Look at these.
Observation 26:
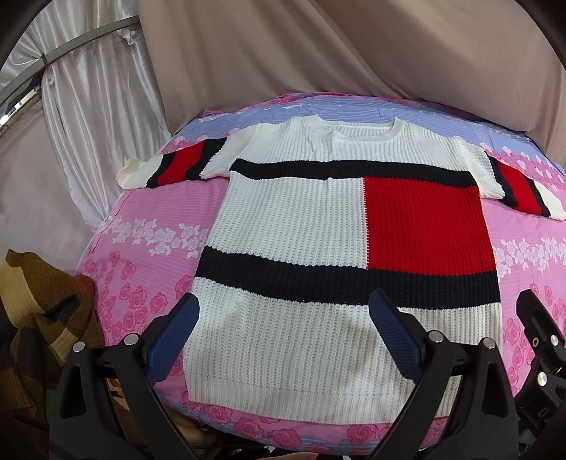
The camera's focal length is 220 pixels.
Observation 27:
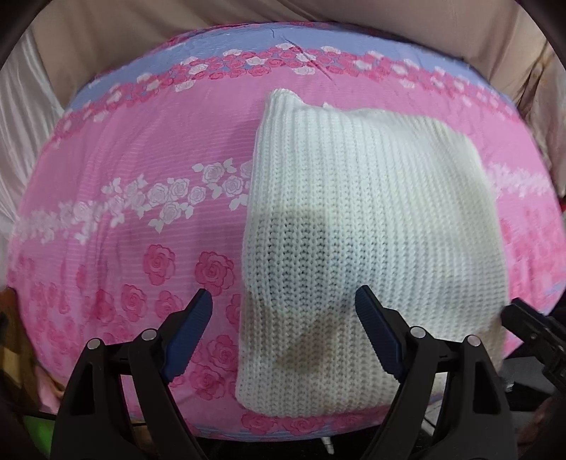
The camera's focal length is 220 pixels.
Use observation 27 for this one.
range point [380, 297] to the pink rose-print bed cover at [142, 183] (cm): 25.5
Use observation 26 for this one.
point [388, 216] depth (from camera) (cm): 27.8
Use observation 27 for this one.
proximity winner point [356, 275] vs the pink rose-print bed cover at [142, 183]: point [356, 275]
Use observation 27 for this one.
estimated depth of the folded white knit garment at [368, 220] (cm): 12.5
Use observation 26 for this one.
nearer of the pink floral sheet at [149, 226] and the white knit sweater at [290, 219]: white knit sweater
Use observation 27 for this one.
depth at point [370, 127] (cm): 14.9
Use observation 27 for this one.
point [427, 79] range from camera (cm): 29.9
